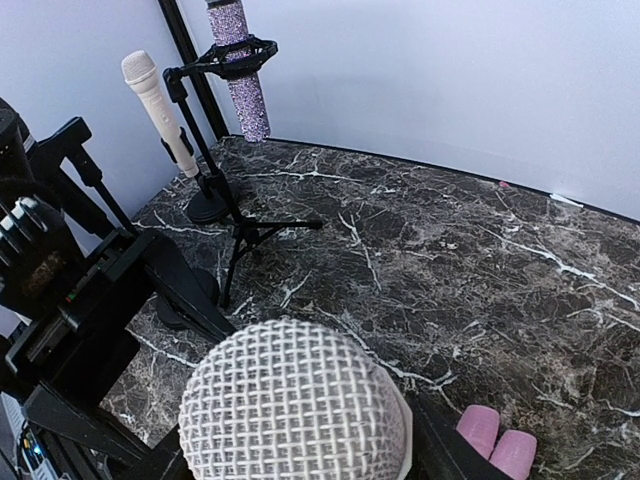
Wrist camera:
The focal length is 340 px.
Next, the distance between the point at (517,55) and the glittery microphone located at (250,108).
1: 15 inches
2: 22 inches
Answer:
1
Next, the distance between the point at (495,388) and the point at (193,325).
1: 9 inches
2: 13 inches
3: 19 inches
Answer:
2
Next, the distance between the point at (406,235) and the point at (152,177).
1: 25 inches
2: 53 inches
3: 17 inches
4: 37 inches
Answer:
1
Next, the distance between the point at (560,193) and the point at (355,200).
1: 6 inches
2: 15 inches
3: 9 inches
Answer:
2
